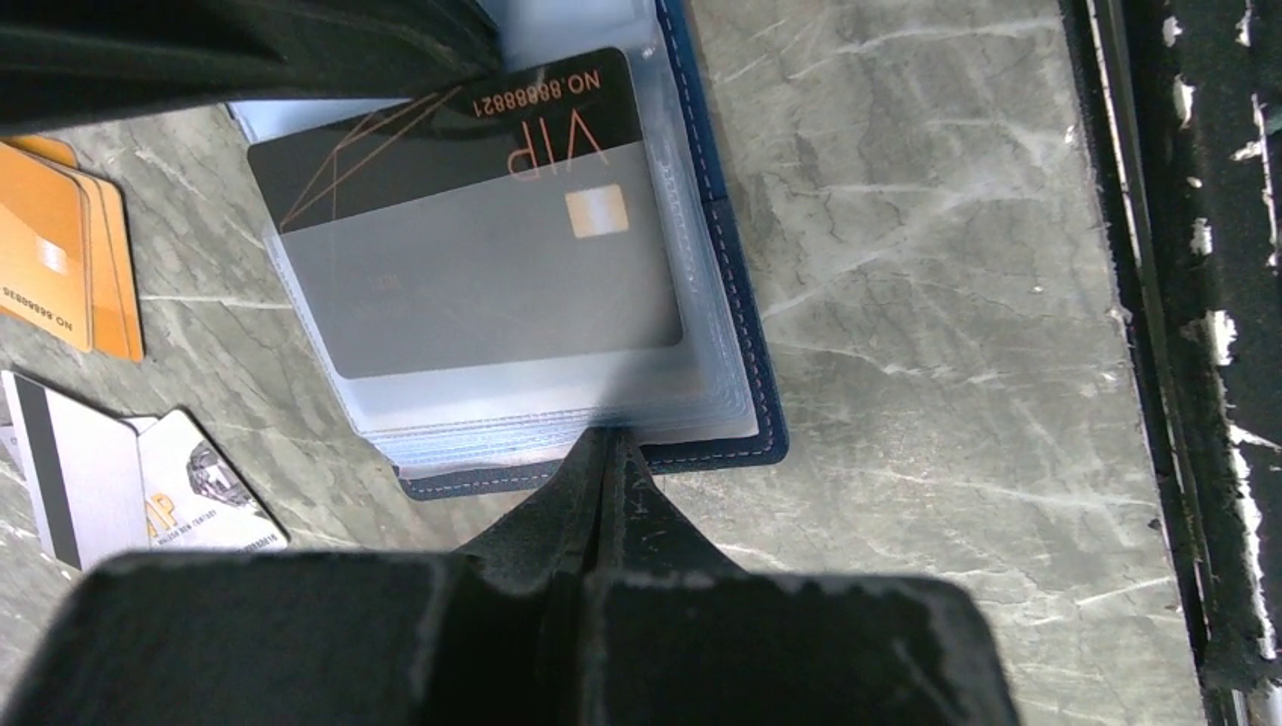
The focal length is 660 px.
1. Someone meant to say 'the right one' of the orange-gold card at (x=41, y=200) and the black card at (x=464, y=204), as the camera sees them, but said 'the left one' by mistake. Which did they intend, the black card at (x=464, y=204) or the orange-gold card at (x=41, y=200)?
the black card
2. With x increasing to the right across the image, is the x-coordinate of the black card at (x=464, y=204) greater than that of the orange-gold card at (x=41, y=200)?
yes
